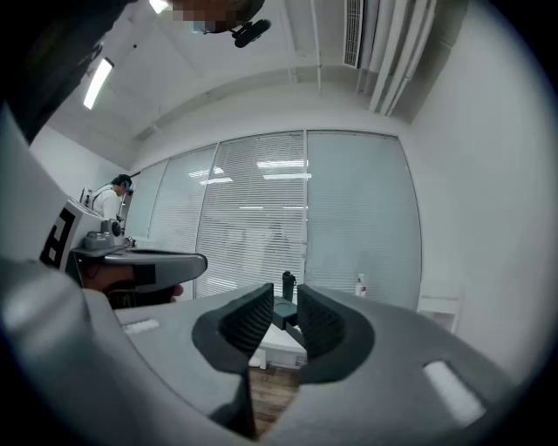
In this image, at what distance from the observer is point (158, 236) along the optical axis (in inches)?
57.59

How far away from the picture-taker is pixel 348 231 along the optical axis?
1.028 metres

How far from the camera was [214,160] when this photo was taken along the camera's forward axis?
151.1 cm

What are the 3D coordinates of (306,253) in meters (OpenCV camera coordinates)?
(0.216, 0.281, 1.063)

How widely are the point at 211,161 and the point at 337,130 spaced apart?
159.2cm

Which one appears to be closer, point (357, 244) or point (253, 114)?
point (357, 244)

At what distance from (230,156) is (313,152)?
3.230ft

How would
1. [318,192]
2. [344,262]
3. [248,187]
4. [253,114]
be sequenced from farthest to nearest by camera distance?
1. [253,114]
2. [248,187]
3. [318,192]
4. [344,262]

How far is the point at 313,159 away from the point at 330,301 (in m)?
1.366

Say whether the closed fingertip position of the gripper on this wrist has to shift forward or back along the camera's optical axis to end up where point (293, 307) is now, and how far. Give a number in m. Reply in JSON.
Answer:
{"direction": "forward", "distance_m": 0.508}

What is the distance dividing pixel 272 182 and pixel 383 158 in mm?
1183

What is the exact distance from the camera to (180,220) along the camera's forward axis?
4.667 feet

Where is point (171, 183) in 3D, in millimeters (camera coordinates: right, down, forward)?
(-1670, -551, 1636)

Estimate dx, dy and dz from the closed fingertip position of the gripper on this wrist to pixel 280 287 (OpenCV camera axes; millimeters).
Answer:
(5, 523, 938)

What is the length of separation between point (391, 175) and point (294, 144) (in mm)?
1070

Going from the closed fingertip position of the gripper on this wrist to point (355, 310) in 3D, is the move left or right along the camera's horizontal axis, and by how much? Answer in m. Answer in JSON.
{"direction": "right", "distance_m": 0.049}

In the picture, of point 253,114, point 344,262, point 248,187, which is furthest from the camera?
point 253,114

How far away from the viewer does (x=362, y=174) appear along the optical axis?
109.9 centimetres

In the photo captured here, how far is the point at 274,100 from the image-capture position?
1.566 metres

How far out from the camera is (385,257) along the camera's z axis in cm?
91.3

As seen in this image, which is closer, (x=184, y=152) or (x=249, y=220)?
(x=249, y=220)

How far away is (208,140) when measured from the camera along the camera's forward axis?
1620mm

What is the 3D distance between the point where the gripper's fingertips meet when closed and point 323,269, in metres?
1.034

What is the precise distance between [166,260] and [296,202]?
112.1 centimetres

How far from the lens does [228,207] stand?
1.309 meters

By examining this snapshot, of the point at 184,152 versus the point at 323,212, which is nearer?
the point at 323,212

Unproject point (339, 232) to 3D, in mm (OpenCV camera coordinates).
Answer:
(494, 107, 1042)
